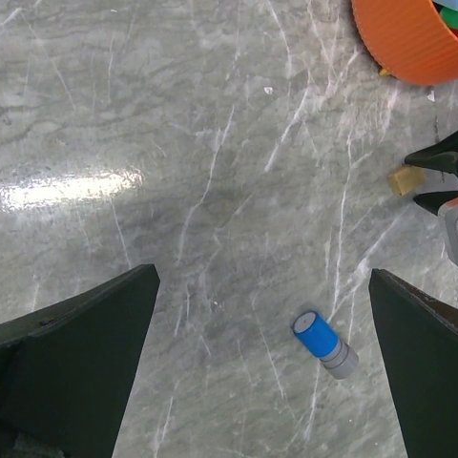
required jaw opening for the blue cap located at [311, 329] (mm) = 26
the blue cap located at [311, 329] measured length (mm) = 39
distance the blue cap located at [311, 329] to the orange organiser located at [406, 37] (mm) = 240
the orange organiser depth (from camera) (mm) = 282
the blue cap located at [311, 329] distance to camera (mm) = 306
